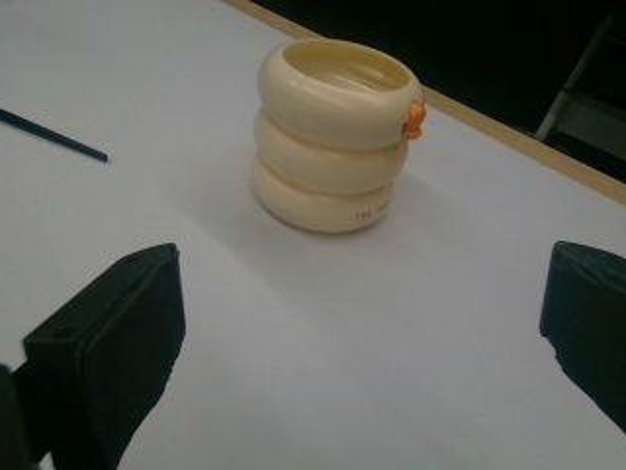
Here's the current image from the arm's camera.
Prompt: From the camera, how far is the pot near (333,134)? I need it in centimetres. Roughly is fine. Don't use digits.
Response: Twenty-three centimetres

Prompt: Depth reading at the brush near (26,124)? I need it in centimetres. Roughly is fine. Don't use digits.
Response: Thirty-two centimetres

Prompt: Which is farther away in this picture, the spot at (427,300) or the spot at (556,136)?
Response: The spot at (556,136)

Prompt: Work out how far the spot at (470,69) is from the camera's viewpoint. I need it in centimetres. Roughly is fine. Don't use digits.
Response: Two hundred one centimetres

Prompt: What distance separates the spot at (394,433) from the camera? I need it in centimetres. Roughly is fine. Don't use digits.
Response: Twenty centimetres

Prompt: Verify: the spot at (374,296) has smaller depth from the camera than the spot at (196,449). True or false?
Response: False

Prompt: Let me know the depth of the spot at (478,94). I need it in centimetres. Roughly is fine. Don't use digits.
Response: Two hundred five centimetres

